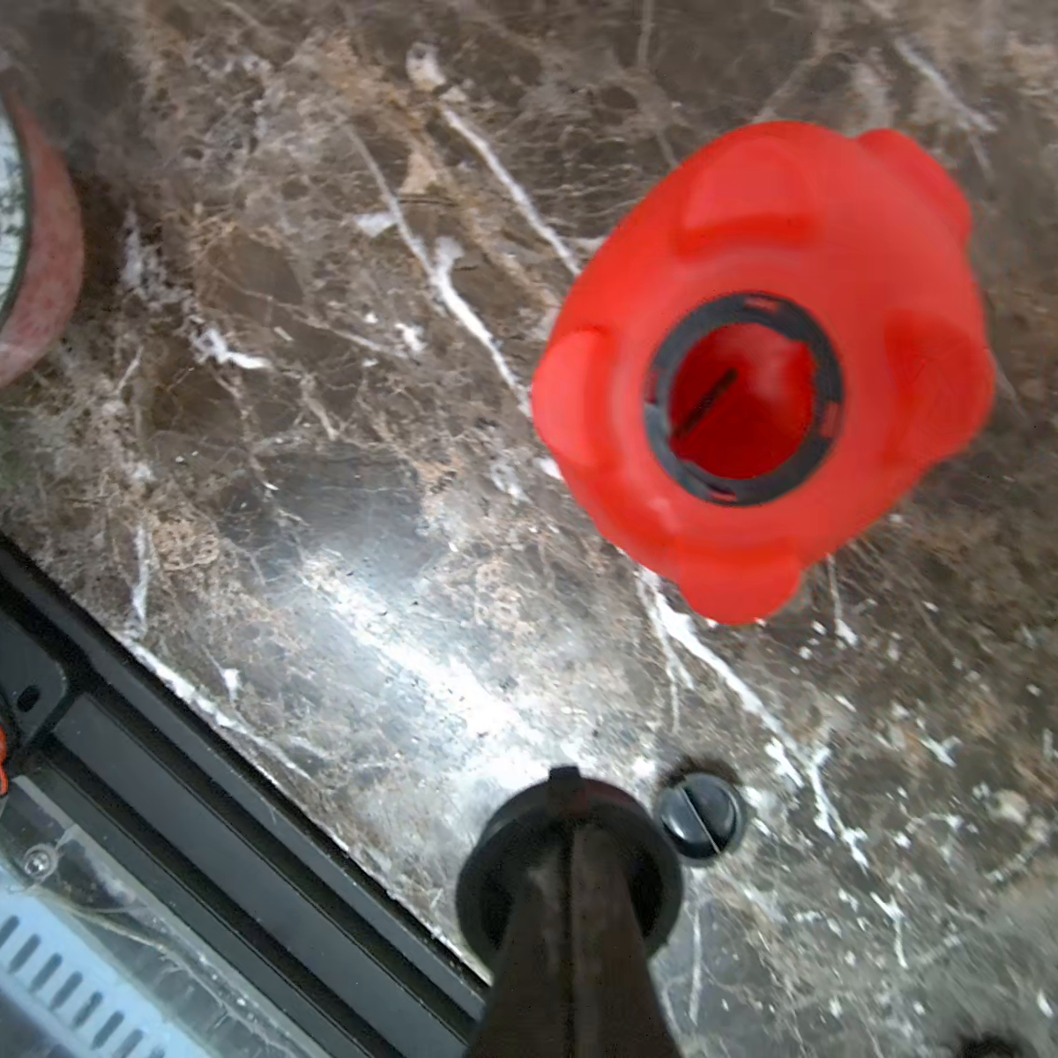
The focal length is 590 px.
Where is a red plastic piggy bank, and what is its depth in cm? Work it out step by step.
Location: (764, 368)
Edge pixels: (588, 511), (956, 188)
Size in pixels = sqrt((956 - 588)^2 + (511 - 188)^2) = 490 px
True size: about 11.5 cm
Depth = focal length * true size / size in pixels = 590 * 11.5 / 490 = 13.8 cm
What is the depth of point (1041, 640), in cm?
22.9
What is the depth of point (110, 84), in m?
0.222
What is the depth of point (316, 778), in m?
0.233
